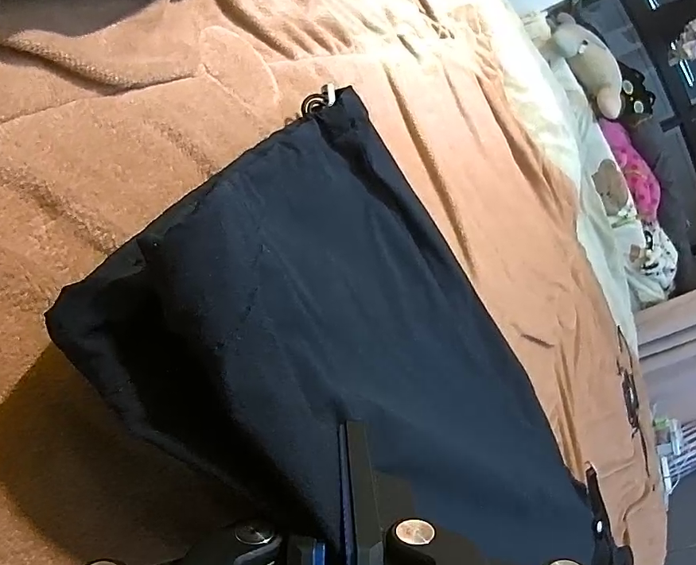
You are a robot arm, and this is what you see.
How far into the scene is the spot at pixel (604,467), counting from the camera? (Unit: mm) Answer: About 550 millimeters.
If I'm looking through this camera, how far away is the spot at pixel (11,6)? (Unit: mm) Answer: About 114 millimeters.
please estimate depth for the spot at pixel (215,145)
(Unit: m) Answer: About 0.19 meters.
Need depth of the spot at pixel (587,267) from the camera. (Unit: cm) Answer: About 79 centimeters.
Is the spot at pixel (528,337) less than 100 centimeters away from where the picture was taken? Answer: Yes.
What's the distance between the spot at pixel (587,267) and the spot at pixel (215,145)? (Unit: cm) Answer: About 77 centimeters.
